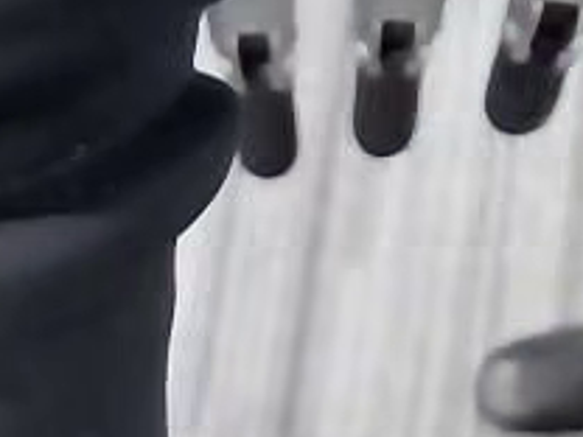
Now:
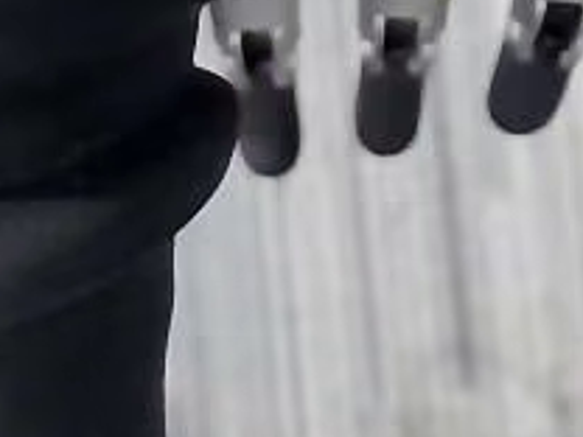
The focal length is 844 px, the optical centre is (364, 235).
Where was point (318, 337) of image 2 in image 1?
hidden
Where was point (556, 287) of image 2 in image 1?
[386, 368]
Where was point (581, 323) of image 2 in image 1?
[401, 408]
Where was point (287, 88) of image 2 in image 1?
on the gripper
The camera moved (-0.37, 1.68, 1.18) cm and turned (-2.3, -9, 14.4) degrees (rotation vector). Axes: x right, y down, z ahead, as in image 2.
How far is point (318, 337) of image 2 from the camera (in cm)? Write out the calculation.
In image 1: hidden, so can't triangulate
Depth by eye ≈ 68.0 cm
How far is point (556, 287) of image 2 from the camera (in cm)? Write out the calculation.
In image 1: (386, 368)
Lens distortion: small
Without the rotation = (386, 368) rotated by (2.3, 9, -14.4) degrees = (547, 309)
Parallax in y = 309 - 287 = 22 px
Pixels from centre = 309 - 235 = 74 px
Depth = (focal length · move down - pixels from centre · move ahead) / parallax = (844 · 1.68 - 74 · 1.18) / 22 = (1417.92 - 87.32) / 22 = 1330.6 / 22 = 60.5 cm
